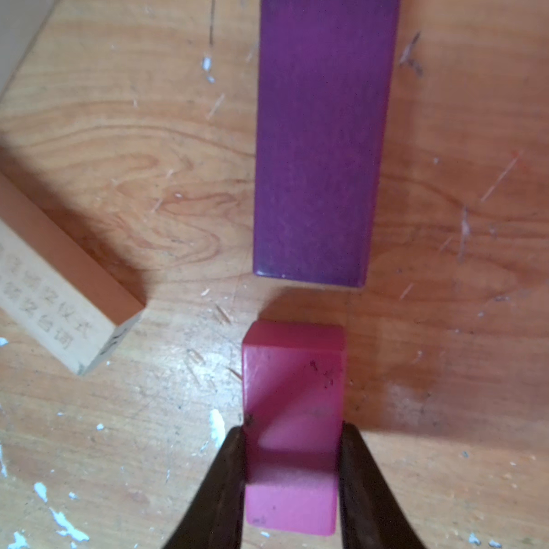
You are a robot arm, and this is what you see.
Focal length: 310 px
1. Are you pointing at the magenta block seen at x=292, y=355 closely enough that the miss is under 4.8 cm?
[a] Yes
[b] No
a
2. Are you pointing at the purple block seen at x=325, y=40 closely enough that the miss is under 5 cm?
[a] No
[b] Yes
a
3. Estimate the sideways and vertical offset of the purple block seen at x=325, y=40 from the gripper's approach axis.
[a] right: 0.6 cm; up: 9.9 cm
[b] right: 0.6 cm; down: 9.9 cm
a
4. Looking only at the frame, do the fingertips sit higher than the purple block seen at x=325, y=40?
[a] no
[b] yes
a
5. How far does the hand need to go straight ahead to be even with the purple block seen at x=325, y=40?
1.5 cm
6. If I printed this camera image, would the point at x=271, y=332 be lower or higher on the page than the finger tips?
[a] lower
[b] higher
b
